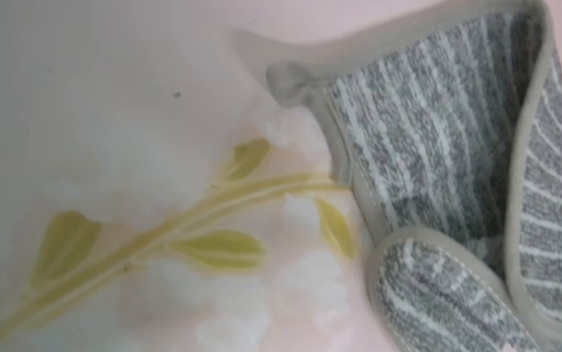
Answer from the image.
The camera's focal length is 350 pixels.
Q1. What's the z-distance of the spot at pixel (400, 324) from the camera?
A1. 13.9 cm

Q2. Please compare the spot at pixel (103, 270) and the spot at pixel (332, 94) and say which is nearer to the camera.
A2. the spot at pixel (103, 270)

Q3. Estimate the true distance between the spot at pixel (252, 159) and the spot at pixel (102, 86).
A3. 4.6 cm

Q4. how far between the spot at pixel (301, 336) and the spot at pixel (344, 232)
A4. 4.2 cm

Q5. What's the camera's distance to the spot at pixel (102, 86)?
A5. 12.2 cm

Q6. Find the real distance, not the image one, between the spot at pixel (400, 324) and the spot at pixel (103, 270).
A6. 10.8 cm

